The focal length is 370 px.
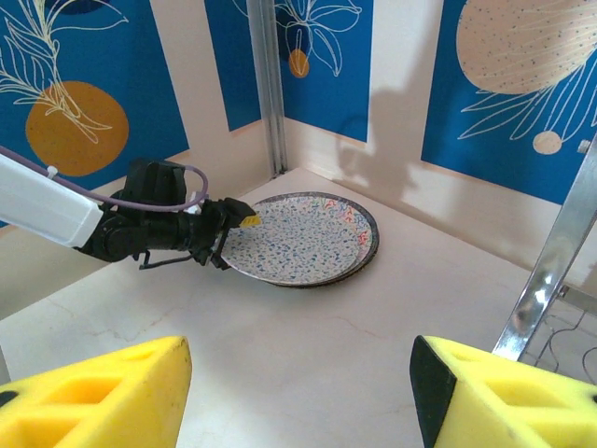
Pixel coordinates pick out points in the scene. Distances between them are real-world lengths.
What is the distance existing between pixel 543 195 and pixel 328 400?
441 millimetres

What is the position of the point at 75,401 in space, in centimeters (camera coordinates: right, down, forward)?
(-4.3, 3.5, 7.1)

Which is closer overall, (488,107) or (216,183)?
(488,107)

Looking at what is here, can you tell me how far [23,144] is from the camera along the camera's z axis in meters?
0.58

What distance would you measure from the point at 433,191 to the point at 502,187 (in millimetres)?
127

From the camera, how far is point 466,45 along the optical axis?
21.14 inches

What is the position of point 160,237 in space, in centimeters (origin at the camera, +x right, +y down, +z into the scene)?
(-18.1, 1.8, 48.8)

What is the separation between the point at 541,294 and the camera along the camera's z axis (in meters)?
0.29

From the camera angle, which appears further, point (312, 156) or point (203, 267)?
point (312, 156)

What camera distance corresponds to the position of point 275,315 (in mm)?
577

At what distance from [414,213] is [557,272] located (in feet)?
1.60

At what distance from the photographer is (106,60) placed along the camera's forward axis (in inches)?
24.28

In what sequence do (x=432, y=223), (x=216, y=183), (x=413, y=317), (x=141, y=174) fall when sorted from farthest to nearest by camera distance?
(x=216, y=183)
(x=432, y=223)
(x=413, y=317)
(x=141, y=174)

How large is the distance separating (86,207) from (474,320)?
539 millimetres

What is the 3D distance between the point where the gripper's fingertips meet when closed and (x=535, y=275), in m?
0.27

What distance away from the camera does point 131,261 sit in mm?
706

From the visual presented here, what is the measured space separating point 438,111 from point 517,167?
15.3 centimetres

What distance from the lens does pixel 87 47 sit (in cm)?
59.0

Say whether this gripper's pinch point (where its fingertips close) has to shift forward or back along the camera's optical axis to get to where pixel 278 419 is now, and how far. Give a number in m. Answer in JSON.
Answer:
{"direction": "forward", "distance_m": 0.354}

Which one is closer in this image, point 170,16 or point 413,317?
point 413,317

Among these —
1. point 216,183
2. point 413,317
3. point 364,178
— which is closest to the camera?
point 413,317

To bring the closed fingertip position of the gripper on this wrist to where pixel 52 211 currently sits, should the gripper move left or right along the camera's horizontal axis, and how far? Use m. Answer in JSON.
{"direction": "left", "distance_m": 0.250}

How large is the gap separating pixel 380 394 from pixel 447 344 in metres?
0.43

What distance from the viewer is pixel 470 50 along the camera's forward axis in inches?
21.10

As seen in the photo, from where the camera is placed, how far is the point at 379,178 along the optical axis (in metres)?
0.78

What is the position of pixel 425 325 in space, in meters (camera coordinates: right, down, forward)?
(0.192, 0.151, 0.543)

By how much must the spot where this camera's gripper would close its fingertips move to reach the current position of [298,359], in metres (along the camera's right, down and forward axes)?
(0.001, 0.156, 0.418)
